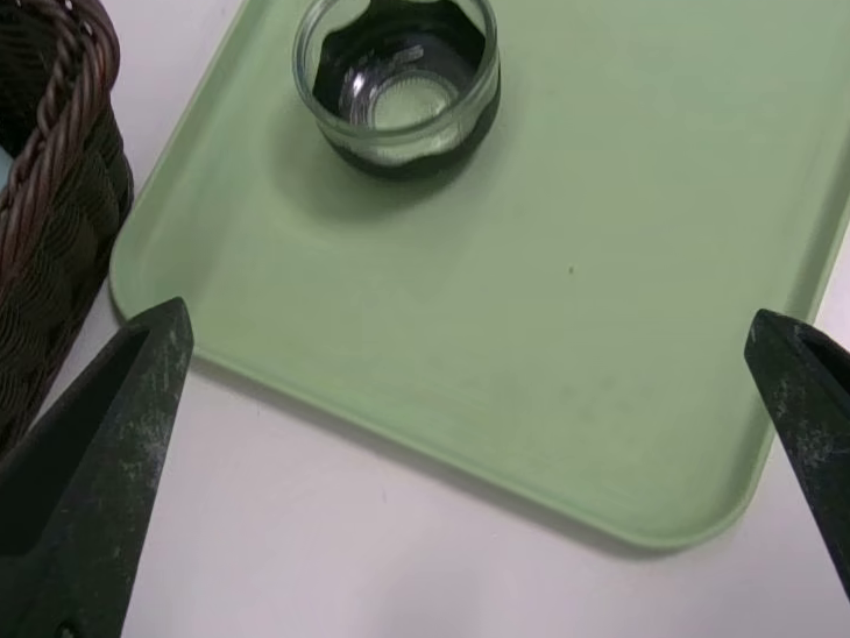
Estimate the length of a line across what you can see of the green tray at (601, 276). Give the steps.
Physical size ≈ 27.0 cm
Edges: (225, 38), (836, 252)
Size in pixels = √((836 − 225)² + (252 − 38)²) = 647 px
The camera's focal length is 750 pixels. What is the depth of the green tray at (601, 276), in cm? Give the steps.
Depth = focal length × physical size ÷ size in pixels = 750 × 27.0 ÷ 647 = 31.3 cm
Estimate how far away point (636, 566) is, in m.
0.265
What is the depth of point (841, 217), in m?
0.278
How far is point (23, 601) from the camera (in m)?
0.068
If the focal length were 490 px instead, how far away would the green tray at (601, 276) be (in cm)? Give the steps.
Depth = focal length × physical size ÷ size in pixels = 490 × 27.0 ÷ 647 = 20.4 cm
